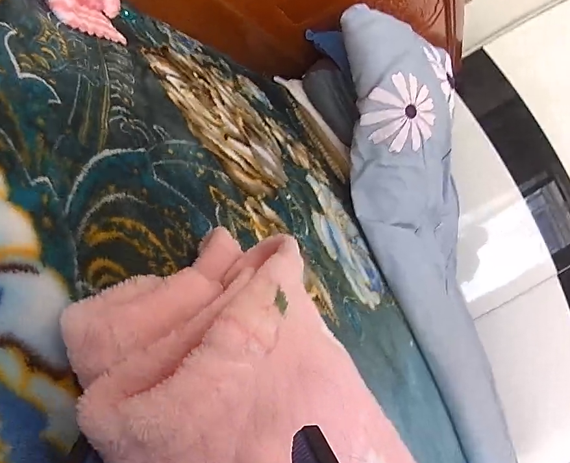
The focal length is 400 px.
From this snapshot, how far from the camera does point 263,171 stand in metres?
0.40

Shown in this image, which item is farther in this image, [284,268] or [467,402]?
[467,402]

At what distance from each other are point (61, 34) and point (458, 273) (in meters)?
1.86

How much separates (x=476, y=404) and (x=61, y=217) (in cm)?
71.1

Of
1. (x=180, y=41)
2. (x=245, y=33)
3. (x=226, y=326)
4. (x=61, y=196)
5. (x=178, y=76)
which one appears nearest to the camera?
(x=226, y=326)

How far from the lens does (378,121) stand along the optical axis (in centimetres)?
59.1

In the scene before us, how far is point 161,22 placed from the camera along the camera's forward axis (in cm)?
45.1

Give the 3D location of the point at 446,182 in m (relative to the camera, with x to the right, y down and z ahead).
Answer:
(0.345, -0.118, 0.804)

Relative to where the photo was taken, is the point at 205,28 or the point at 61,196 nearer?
the point at 61,196

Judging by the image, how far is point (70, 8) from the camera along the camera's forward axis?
0.24m

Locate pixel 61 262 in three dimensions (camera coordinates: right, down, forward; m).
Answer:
(-0.080, 0.009, 0.128)

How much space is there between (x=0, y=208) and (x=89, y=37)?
21.2 cm

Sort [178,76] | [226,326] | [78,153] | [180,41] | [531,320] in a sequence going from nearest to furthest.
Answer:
[226,326]
[78,153]
[178,76]
[180,41]
[531,320]

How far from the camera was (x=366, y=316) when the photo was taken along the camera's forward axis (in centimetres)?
44.8

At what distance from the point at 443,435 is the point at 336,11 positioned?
0.72 m

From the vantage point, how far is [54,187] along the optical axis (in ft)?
0.47

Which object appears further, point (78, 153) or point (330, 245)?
point (330, 245)

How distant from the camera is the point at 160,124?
0.27 meters

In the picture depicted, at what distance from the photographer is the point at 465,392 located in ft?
1.98

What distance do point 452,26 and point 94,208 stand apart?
1273 mm

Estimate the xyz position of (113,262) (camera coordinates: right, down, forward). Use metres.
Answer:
(-0.070, 0.011, 0.154)

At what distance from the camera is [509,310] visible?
170.4cm

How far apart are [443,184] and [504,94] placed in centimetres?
128.0
